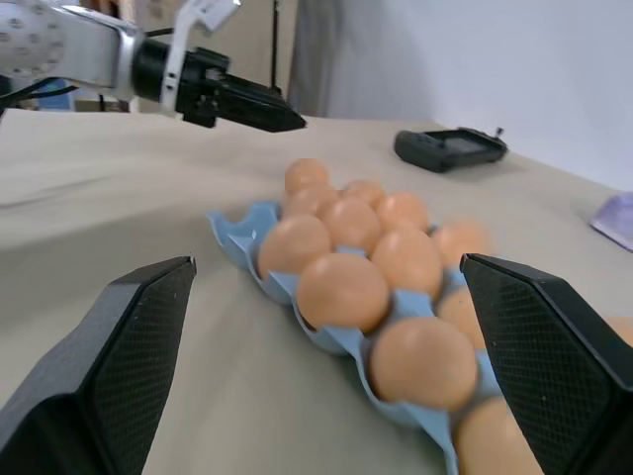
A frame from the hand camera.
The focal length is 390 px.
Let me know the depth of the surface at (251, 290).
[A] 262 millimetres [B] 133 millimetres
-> A
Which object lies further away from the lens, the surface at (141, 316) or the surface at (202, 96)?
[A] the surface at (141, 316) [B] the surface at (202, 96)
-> B
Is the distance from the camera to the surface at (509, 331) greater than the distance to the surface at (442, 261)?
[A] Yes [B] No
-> B
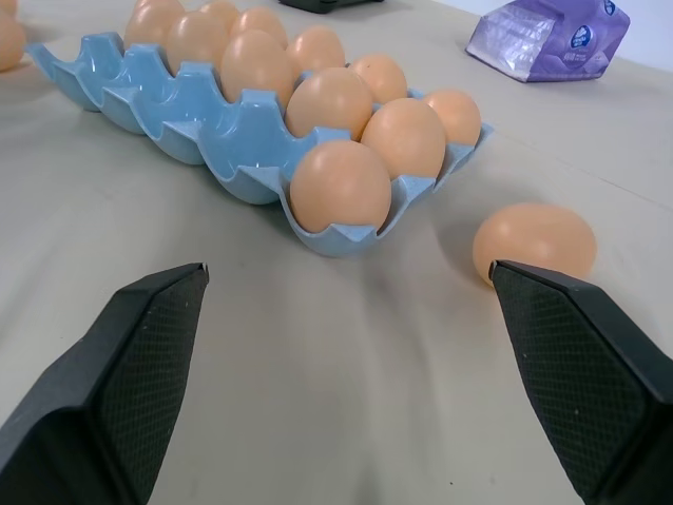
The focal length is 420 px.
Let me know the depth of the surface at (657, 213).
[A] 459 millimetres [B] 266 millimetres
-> B
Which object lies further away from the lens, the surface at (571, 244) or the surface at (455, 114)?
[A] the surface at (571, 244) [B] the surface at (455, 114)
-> B
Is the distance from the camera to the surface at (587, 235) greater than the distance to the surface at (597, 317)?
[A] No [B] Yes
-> B
